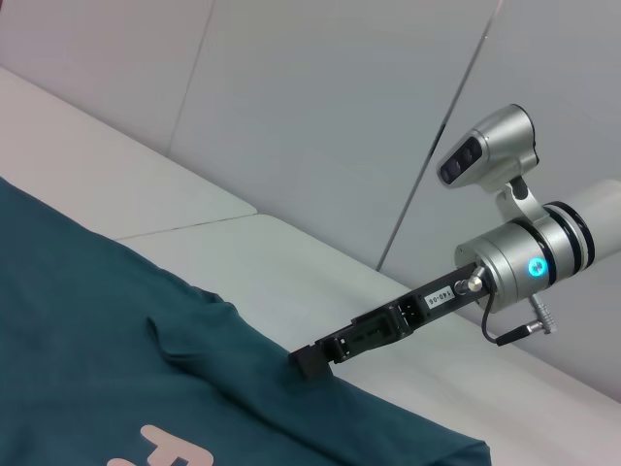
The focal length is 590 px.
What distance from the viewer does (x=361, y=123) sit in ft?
2.641

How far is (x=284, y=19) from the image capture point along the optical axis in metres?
0.829

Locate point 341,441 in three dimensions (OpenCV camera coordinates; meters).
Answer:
(0.025, 0.140, 0.408)

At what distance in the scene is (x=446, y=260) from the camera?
0.784 m

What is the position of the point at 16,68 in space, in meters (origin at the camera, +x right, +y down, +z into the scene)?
(-0.494, -0.291, 1.029)

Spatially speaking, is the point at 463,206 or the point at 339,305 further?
the point at 463,206

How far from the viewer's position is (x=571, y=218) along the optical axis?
441mm

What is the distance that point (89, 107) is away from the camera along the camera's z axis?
3.234 ft

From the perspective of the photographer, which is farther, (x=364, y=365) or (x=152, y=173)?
(x=152, y=173)

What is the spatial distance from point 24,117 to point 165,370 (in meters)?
0.568

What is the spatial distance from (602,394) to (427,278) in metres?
0.247

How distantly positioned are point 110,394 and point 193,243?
305mm

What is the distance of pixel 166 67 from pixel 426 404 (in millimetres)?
652

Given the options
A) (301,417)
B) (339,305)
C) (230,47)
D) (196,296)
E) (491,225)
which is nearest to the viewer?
(301,417)

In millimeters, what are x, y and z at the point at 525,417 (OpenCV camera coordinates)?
(212, 173, 571)

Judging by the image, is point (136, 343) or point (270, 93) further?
point (270, 93)

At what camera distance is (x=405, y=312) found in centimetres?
42.4

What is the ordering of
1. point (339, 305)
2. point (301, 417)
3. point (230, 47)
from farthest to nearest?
point (230, 47) → point (339, 305) → point (301, 417)

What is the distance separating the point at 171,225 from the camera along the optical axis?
67.7cm

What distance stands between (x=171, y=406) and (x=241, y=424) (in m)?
0.047

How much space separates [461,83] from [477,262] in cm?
38.0

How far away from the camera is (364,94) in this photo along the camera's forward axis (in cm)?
79.8

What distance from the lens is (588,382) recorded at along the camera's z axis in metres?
0.732
